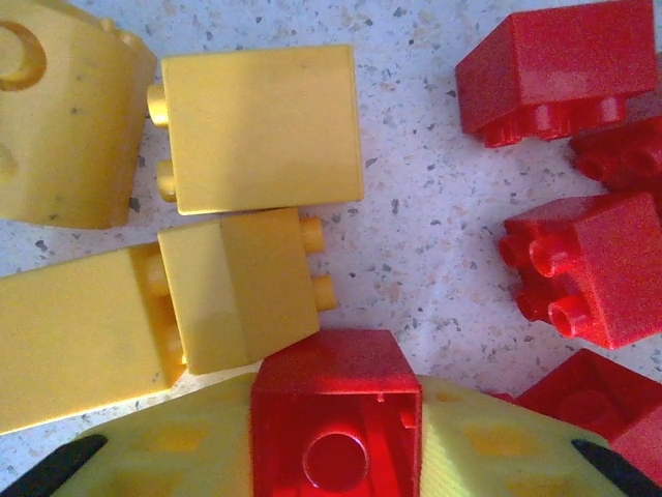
1. How far is it from the red lego located at x=336, y=378 over to the surface at x=268, y=84? I need it in meters. A rough figure will do. Leave out the unit.
0.06
2. how far away is the red lego located at x=336, y=378 from the camera in this shot
I need it in meters. A rough figure will do. Leave out the unit.
0.08
3. Estimate how far from the lens the surface at x=654, y=227 is. I need it in meters. A rough figure will do. Leave out the unit.
0.09
4. Find out if the surface at x=299, y=244 is farther than 0.06 m from the camera
yep
